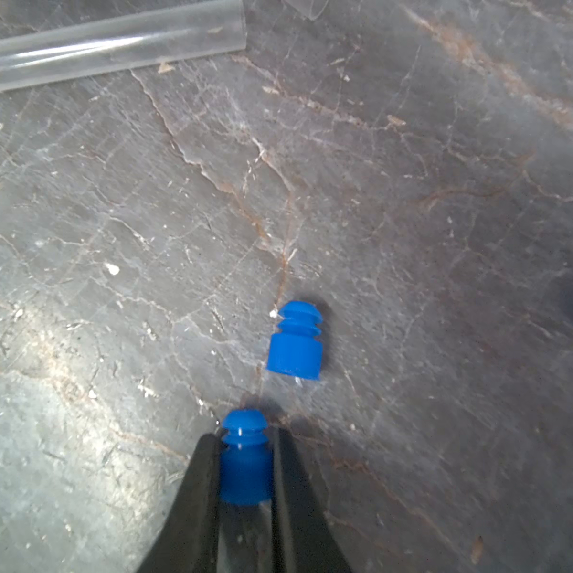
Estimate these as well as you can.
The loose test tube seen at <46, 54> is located 6.2 in from the end effector's fingertips.
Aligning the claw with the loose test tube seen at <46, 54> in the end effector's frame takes 3.1 in left and 4.1 in up.
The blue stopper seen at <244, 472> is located 0.3 in from the end effector's fingertips.
